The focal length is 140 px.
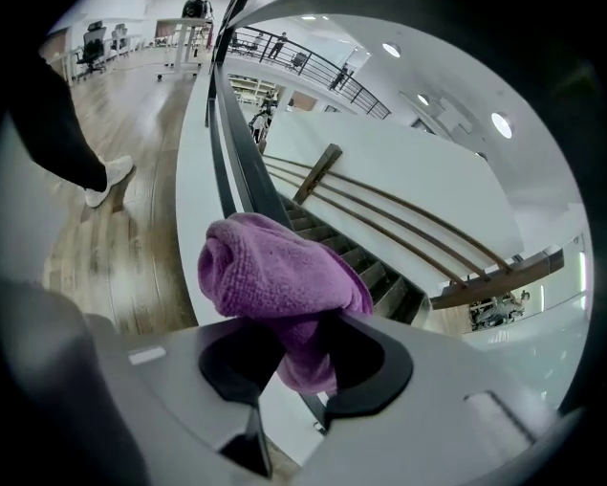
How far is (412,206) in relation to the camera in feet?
3.411

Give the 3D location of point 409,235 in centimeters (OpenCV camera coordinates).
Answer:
(96.3, -6.2, 112.2)

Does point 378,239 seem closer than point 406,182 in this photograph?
No

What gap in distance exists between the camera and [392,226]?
1240 mm

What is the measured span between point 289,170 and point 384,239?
1943 millimetres

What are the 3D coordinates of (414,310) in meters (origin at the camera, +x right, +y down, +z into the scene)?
(0.853, 0.528, 0.883)

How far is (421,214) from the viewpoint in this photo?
1.005 m

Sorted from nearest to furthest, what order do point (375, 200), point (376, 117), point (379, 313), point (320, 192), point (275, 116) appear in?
1. point (379, 313)
2. point (375, 200)
3. point (320, 192)
4. point (275, 116)
5. point (376, 117)

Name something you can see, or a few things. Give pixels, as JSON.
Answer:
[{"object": "bunched purple cloth", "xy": [275, 267]}, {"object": "white ledge", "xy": [194, 189]}]

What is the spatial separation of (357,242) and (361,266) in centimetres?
30.9

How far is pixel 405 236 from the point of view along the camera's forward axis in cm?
115.1

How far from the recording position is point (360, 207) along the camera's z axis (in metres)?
1.474

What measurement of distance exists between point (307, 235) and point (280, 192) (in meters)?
1.501

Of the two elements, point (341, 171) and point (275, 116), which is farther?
point (275, 116)

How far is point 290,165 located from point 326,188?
38.54 inches

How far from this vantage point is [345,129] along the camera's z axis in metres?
1.398

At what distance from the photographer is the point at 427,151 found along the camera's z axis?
2.762 ft

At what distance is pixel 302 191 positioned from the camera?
2.138 m
